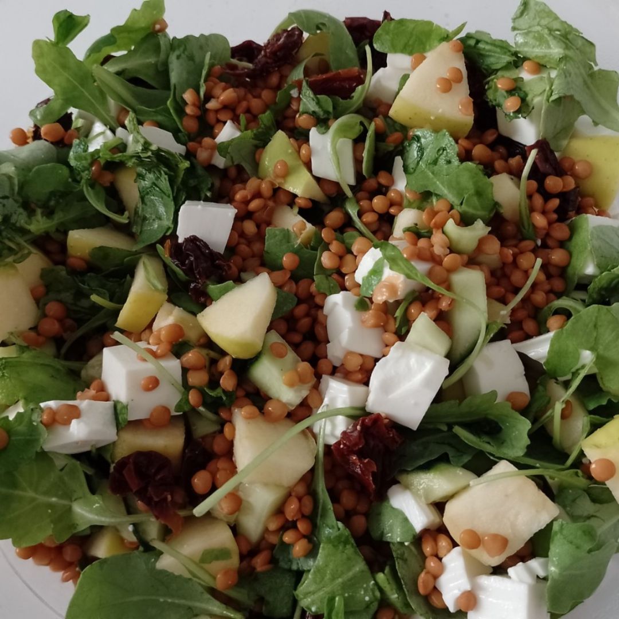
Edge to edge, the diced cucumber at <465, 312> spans 1 centimetre.
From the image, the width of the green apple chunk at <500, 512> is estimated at 2 centimetres.
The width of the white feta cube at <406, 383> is 2 centimetres.
